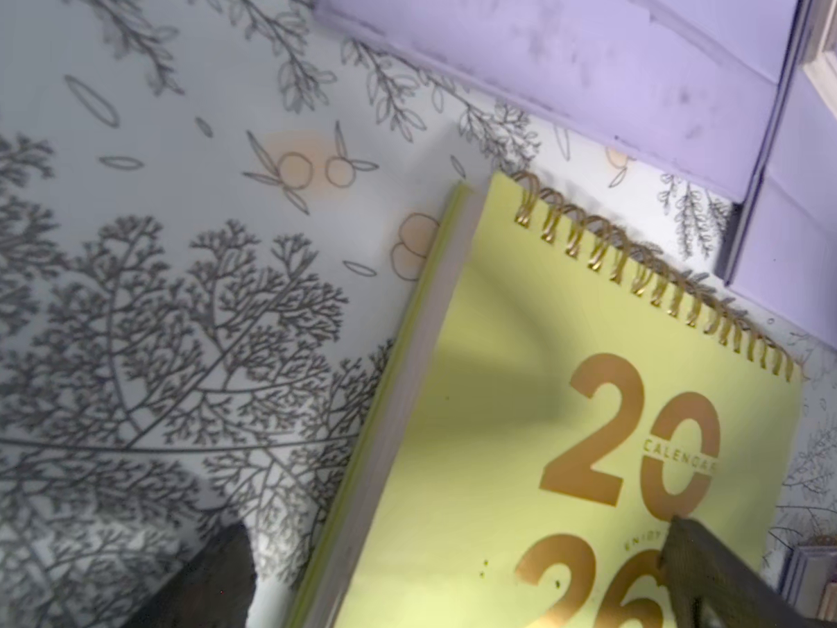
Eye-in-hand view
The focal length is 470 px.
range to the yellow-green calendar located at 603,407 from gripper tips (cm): 5.4
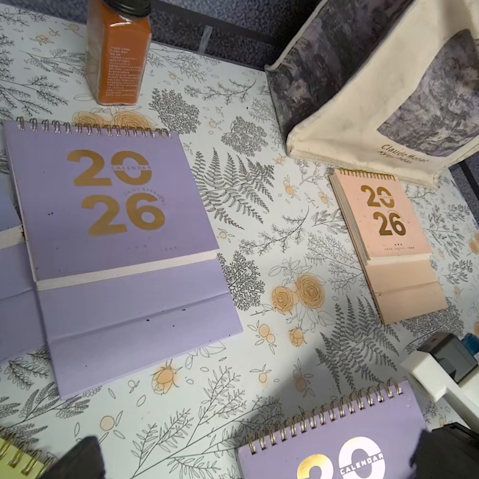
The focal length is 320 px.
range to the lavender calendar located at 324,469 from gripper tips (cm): 19.0
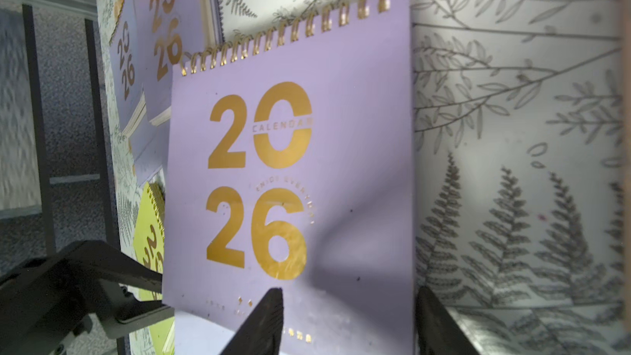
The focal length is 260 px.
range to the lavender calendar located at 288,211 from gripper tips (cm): 4.3
